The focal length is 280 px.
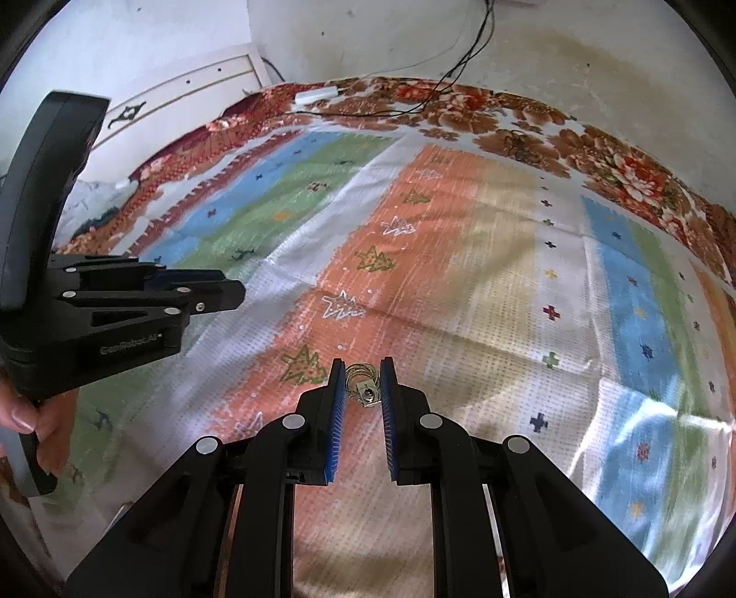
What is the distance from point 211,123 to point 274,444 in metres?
0.983

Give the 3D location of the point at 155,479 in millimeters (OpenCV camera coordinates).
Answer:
(-166, 140, 142)

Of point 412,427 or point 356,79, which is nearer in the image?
point 412,427

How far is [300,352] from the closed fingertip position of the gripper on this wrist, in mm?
111

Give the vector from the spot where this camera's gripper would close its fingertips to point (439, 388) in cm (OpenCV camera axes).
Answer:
(5.3, 2.9, 7.1)

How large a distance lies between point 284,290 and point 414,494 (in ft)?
0.694

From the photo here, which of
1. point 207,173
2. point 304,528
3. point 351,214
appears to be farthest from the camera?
point 207,173

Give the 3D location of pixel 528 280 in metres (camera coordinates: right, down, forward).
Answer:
(0.169, -0.022, 0.260)

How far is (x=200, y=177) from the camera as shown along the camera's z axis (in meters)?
0.462

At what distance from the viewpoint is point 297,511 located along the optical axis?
14.6 cm

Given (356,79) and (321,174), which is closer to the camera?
(321,174)

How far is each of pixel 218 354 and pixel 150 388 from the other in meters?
0.078

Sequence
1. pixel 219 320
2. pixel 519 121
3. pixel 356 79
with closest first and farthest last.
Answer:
pixel 219 320 → pixel 519 121 → pixel 356 79

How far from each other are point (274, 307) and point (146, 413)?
160 mm

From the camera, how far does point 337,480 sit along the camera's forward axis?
161mm

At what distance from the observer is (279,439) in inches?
2.55

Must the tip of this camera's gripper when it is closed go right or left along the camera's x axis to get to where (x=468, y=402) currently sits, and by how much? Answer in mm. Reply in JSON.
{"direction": "right", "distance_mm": 74}

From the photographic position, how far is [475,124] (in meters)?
0.554

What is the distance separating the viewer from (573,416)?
0.550ft

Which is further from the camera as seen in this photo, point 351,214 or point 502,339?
point 351,214

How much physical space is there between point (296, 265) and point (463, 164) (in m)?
0.341

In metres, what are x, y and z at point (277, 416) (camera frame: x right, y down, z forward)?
(-0.067, 0.086, 0.192)

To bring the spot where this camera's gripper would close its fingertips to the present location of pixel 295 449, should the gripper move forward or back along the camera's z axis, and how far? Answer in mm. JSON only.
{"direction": "back", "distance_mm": 62}

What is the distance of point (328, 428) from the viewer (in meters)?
0.074

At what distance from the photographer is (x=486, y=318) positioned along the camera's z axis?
0.235 metres

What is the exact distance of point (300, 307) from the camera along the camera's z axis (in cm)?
25.4

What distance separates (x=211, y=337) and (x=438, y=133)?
58.3 cm
